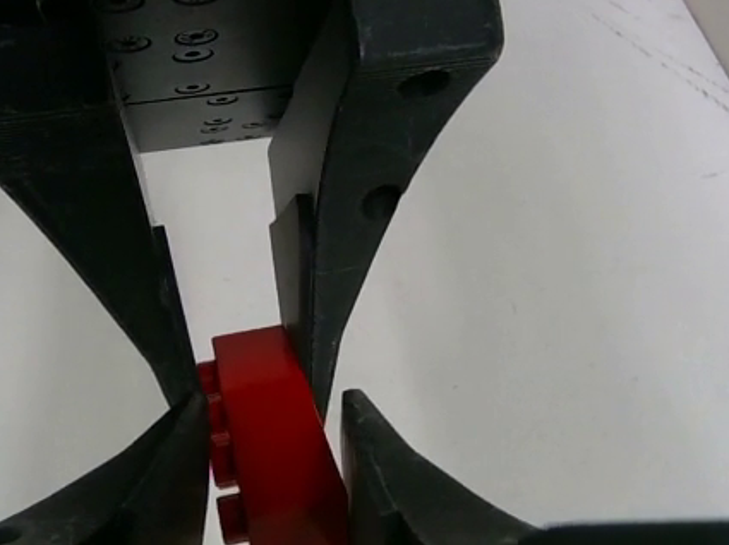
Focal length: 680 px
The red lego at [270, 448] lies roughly 0.4 in from the fingertips.
